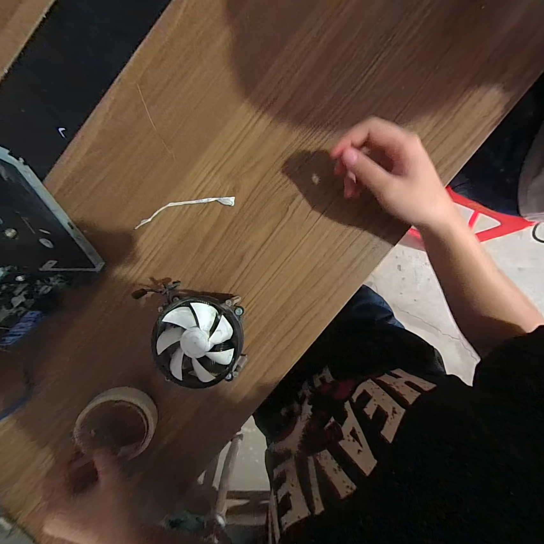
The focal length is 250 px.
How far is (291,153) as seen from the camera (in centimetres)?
31.4

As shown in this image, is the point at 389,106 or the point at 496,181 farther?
the point at 496,181

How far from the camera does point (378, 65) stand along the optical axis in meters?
0.306

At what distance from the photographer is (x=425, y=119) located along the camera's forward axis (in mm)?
299

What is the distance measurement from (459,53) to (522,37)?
67mm

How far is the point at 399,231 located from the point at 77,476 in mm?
488

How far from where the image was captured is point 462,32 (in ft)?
0.979

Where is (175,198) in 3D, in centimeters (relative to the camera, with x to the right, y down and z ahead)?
(-12.8, -9.7, 32.8)

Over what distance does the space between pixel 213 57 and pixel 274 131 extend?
130 mm

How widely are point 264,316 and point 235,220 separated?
0.130 meters

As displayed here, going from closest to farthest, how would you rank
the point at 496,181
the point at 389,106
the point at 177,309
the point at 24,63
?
the point at 177,309
the point at 389,106
the point at 24,63
the point at 496,181

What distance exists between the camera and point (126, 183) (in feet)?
1.107

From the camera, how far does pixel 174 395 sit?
324 mm

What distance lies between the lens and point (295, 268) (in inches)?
12.42

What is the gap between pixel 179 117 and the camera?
1.083 ft

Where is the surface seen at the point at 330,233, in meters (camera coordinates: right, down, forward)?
(0.073, -0.048, 0.309)

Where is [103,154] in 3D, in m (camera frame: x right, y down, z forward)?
(-0.229, -0.159, 0.336)

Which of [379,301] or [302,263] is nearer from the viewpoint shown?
[302,263]

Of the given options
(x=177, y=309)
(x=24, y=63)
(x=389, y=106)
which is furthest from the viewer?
(x=24, y=63)

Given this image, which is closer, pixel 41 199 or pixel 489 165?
pixel 41 199

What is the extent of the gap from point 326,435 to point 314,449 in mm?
19

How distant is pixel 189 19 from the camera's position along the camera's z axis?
0.321 meters

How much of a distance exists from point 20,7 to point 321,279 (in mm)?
569
